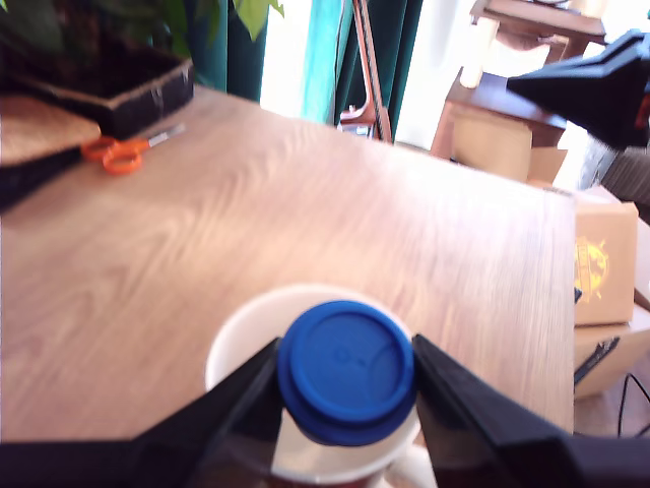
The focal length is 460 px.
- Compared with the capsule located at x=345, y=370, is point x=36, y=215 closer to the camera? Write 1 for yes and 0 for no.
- 0
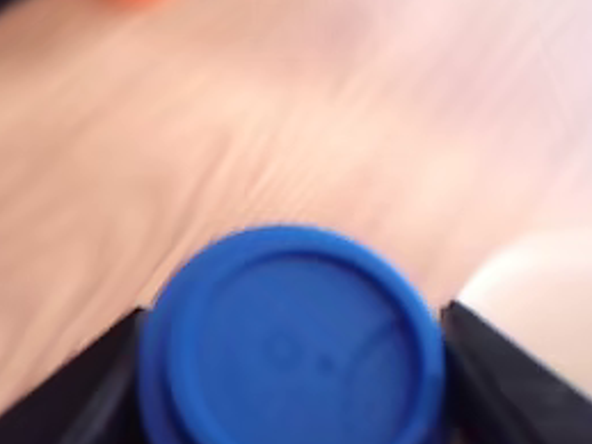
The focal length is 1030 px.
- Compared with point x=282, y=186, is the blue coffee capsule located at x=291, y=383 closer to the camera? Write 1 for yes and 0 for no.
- 1
